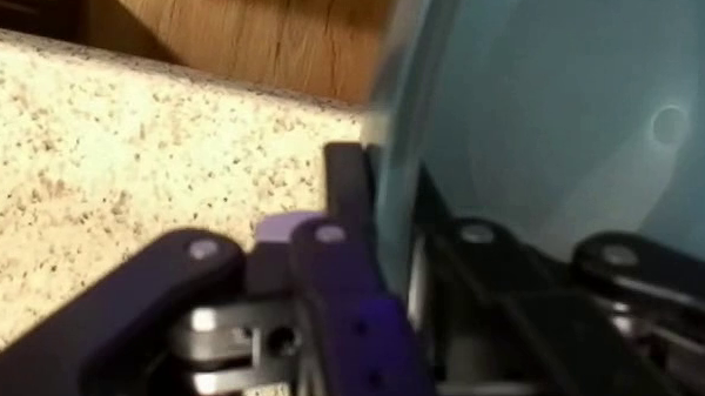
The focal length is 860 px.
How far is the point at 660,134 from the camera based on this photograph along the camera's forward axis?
8.95 inches

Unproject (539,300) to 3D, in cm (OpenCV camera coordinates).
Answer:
(2.2, 1.2, 11.1)

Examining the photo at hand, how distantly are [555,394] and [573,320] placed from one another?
1.2 centimetres

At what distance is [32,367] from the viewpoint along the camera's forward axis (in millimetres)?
94

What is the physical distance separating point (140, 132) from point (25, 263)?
87 mm

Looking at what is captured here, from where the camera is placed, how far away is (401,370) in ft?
0.309

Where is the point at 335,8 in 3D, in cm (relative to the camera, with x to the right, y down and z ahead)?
(-2.5, -26.8, 121.5)

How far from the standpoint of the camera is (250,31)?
1.213 meters

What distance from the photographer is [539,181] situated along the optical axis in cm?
21.8

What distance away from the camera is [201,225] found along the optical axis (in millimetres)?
410

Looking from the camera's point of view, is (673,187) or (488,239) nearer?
(488,239)

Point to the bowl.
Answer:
(644, 40)

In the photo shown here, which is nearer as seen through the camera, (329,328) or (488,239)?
(329,328)

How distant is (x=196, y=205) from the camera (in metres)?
0.409

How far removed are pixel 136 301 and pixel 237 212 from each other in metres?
0.304

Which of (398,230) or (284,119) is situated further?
(284,119)

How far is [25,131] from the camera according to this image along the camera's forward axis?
15.68 inches

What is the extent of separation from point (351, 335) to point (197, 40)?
1.159 meters
